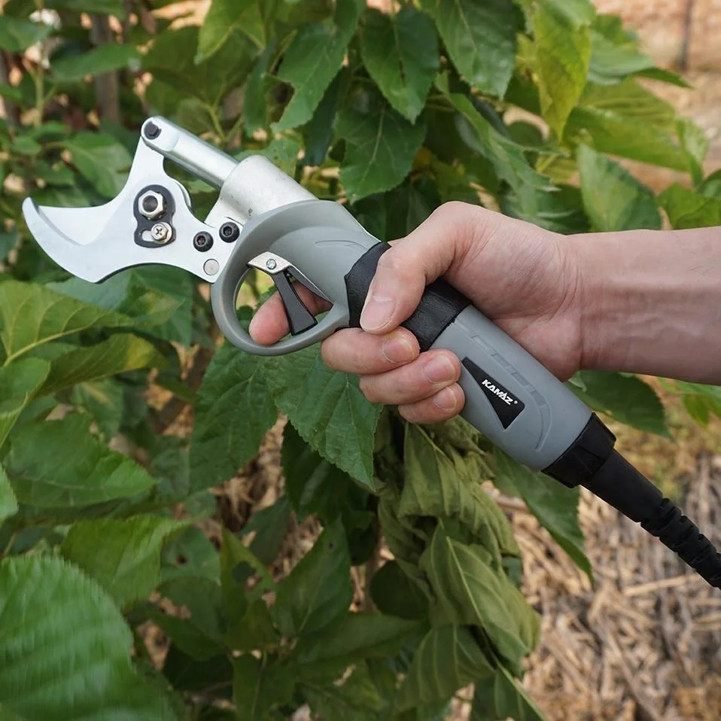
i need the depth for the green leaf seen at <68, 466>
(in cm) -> About 55.6 cm.
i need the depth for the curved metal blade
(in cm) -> About 56.6 cm.
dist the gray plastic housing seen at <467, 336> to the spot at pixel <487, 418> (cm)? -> About 4.2 cm.
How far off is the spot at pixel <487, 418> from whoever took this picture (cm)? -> About 55.4 cm.
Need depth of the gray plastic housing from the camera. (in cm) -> About 54.7 cm.
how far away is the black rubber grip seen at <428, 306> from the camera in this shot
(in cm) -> About 55.6 cm.
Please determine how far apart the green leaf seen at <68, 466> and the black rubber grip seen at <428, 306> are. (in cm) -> About 19.0 cm.
